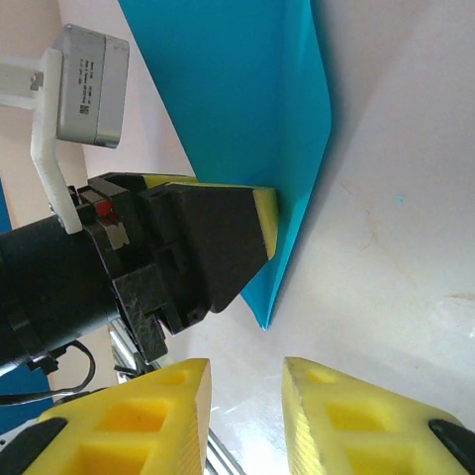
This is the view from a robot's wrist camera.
how far ahead of the gripper tips is the paper near (236,66) along its axis
Roughly 0.140 m ahead of the tips.

Up or down relative to the camera picture to get the arm pointing at the paper near (236,66)?
Up, in its own frame.

Sideways adjustment for the paper near (236,66)?
Estimate: 0.005 m left.

